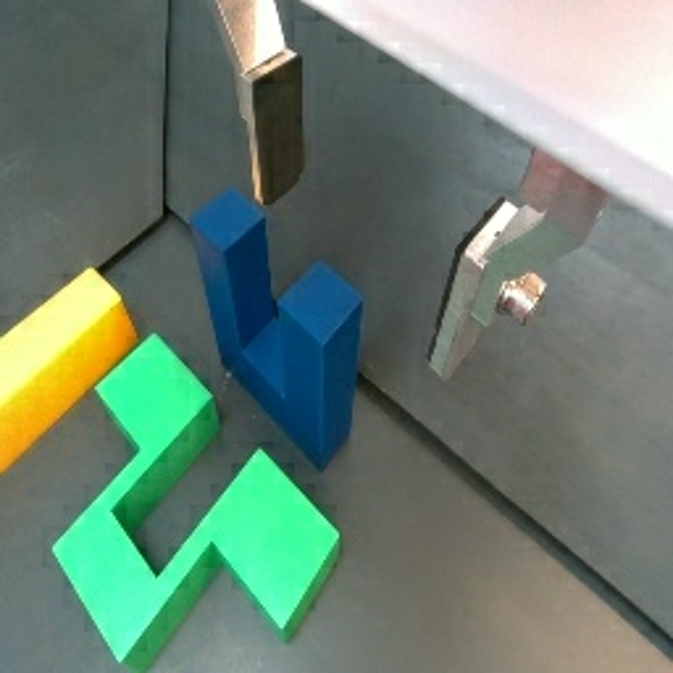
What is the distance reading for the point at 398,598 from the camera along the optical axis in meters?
0.230

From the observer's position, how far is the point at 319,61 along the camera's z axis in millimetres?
308

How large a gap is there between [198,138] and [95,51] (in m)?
0.094

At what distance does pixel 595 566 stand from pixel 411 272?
0.552 ft

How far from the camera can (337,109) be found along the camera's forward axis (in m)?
0.302

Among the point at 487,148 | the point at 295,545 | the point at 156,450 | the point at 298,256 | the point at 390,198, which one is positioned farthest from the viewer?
the point at 298,256

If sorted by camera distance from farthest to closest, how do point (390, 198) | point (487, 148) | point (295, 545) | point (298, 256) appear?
point (298, 256) > point (390, 198) > point (487, 148) > point (295, 545)

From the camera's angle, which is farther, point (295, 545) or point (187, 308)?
point (187, 308)

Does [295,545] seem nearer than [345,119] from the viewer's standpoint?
Yes

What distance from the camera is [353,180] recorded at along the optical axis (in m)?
0.295

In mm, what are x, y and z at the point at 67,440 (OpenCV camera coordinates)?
(-173, 50, 270)

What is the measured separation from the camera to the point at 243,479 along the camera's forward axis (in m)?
0.229

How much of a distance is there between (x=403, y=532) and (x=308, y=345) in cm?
11.4

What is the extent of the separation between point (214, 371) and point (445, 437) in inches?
6.50

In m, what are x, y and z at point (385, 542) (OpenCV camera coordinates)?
(0.034, 0.091, 0.245)

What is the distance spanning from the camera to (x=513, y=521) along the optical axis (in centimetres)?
25.3

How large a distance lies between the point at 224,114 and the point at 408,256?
187mm

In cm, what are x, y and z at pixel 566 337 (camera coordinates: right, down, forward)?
(13.9, -0.1, 23.8)

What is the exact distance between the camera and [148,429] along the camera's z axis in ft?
0.794

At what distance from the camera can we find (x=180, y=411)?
0.249 meters

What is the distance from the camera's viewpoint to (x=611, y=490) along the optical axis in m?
0.228

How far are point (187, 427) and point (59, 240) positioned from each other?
0.176 metres
